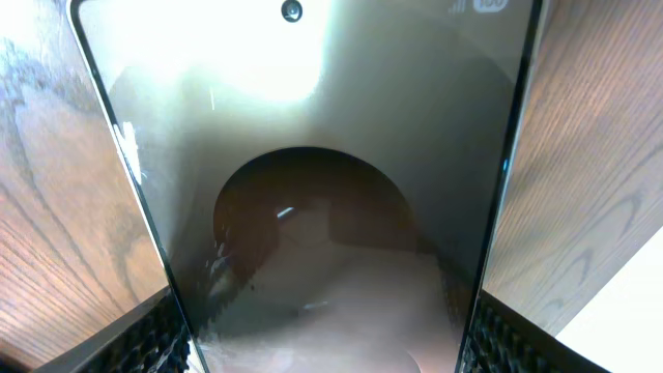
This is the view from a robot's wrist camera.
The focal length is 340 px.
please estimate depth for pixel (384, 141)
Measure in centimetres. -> Approximately 8.2 cm.
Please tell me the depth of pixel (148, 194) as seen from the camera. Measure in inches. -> 3.4 in, roughly.
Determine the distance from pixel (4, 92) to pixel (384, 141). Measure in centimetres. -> Looks like 18.1 cm.
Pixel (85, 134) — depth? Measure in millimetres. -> That's 175 mm.
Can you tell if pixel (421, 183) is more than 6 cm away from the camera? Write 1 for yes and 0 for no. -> 1
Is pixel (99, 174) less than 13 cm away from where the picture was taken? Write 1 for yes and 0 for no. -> 0
